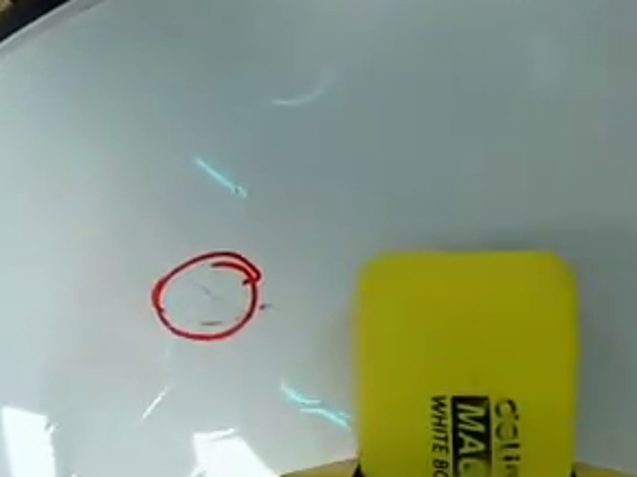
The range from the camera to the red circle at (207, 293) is 144 millimetres.
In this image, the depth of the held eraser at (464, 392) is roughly 85 millimetres.
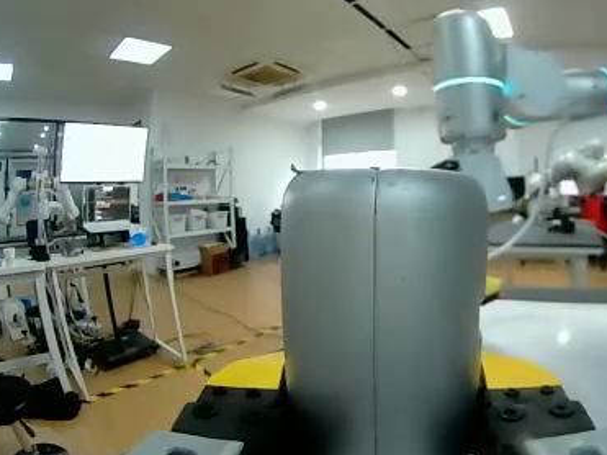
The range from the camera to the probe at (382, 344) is 70 millimetres.
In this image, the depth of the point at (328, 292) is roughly 74 millimetres.
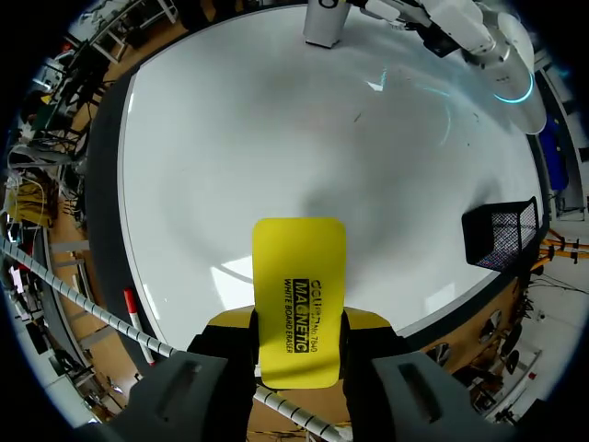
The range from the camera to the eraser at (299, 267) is 92 millimetres.
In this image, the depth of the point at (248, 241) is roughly 192 millimetres.
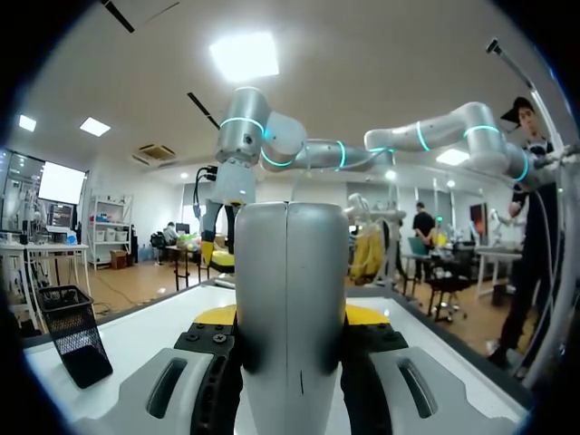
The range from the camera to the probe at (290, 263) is 71 millimetres.
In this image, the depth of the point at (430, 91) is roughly 1464 millimetres.
